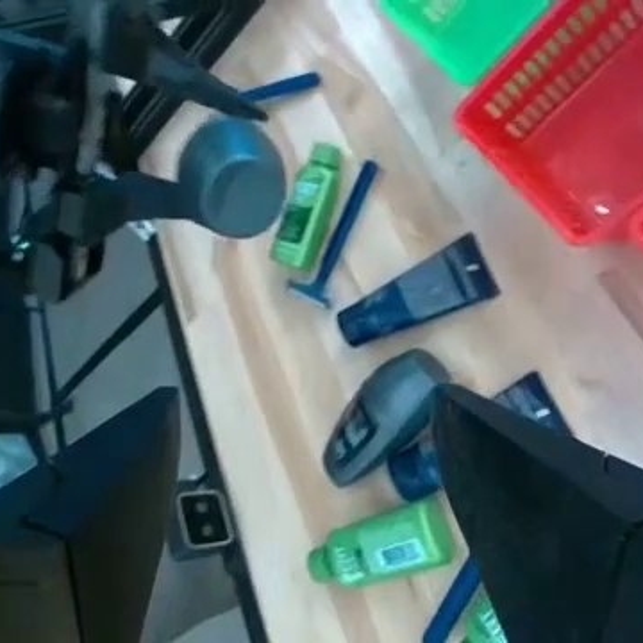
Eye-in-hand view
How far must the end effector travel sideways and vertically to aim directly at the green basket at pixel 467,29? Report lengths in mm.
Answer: Right by 128 mm, up by 102 mm.
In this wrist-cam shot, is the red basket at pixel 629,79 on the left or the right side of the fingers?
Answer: Right.
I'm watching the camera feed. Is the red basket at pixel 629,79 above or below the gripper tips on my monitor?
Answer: Above.
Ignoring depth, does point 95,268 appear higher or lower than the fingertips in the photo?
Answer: Higher.
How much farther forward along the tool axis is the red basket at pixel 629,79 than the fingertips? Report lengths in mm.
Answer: 249 mm.
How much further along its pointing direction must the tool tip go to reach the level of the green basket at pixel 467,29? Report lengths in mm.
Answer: 343 mm.
